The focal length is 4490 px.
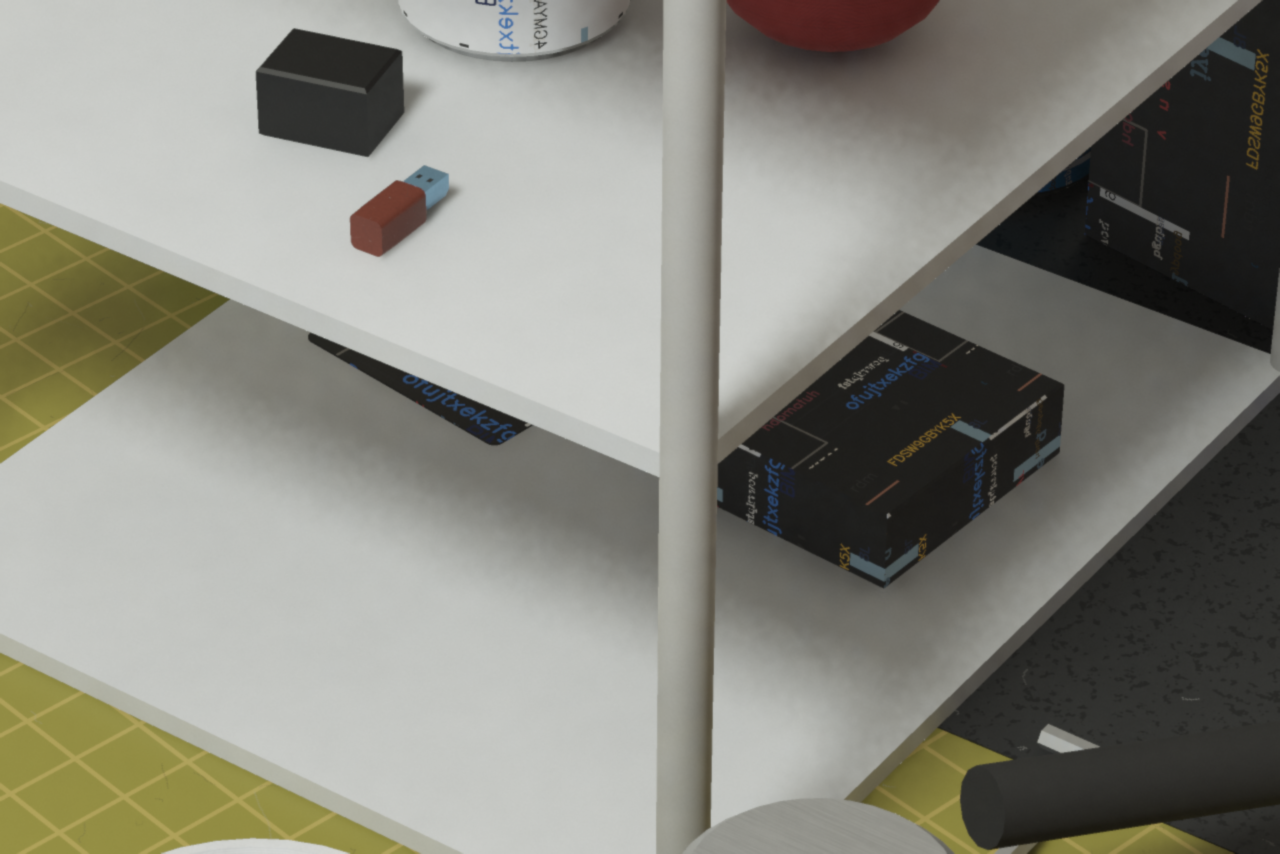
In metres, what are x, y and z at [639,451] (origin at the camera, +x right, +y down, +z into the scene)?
(0.000, 0.006, 1.106)

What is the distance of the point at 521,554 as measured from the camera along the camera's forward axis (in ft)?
4.379

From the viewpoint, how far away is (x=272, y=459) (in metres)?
1.373

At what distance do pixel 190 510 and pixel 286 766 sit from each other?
4.93 inches

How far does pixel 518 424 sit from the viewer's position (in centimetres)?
138.8

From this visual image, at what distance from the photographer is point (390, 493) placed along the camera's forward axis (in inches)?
53.52

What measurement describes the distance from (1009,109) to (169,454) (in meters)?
0.299

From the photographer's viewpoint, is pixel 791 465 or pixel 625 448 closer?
pixel 625 448

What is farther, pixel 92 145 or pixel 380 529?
pixel 380 529

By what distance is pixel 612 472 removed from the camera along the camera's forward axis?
1369 millimetres

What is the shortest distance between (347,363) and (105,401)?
7.7 centimetres

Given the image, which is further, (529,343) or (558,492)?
(558,492)

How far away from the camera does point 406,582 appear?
1.323 meters

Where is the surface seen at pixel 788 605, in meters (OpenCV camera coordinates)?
(0.043, 0.052, 1.315)

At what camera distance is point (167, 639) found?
1.301 metres

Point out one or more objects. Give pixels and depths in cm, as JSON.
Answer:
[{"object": "block", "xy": [330, 92], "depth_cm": 120.3}]

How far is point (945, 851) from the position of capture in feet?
3.515

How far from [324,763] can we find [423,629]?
6.6cm
